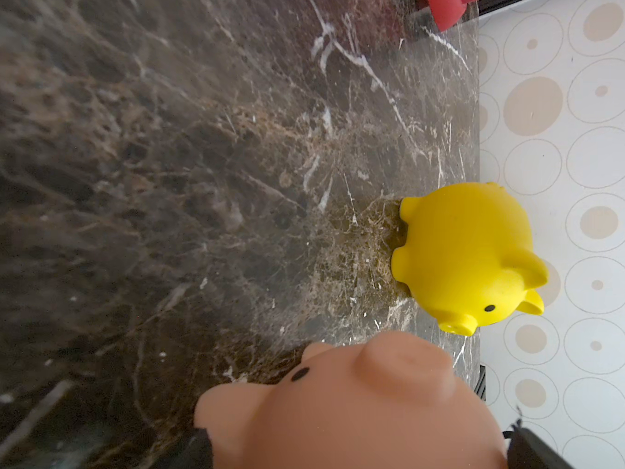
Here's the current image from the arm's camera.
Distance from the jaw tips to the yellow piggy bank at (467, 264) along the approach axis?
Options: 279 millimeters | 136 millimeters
136 millimeters
